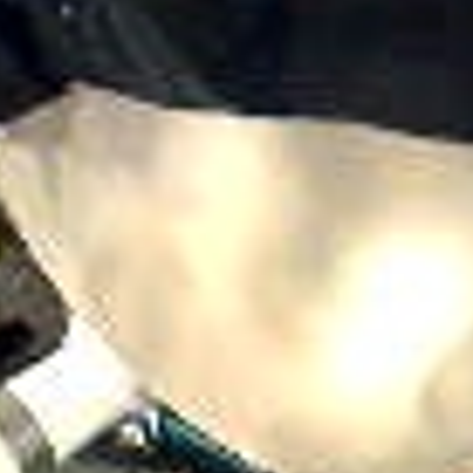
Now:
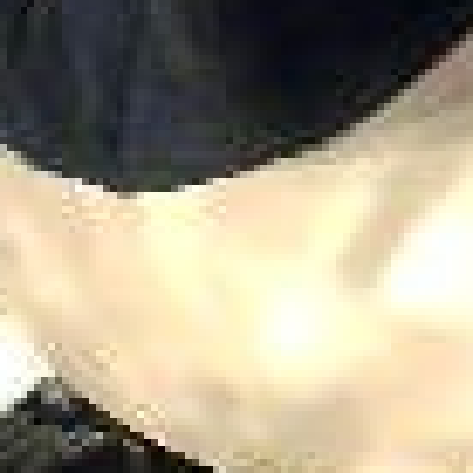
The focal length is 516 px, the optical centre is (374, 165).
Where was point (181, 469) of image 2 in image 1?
out of view
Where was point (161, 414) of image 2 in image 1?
[333, 452]
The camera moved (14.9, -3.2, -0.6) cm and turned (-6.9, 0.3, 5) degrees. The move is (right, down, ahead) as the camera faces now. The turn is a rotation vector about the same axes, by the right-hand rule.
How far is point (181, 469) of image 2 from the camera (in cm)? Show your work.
Match in image 1: out of view, so can't triangulate
Estimated depth ≈ 50.0 cm
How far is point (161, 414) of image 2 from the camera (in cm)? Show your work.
Match in image 1: (333, 452)
Lens distortion: too large to triangulate
Estimated depth ≈ 35.4 cm
